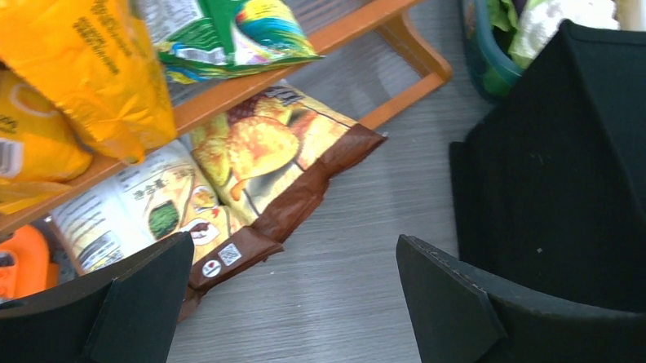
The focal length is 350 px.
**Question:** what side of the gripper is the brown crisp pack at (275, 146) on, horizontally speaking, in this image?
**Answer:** Left.

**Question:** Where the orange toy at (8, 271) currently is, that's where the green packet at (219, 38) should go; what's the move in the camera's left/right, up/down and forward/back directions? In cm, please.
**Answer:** Left 22.5 cm, down 19.3 cm, forward 7.6 cm.

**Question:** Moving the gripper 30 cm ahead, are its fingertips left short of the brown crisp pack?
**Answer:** No.

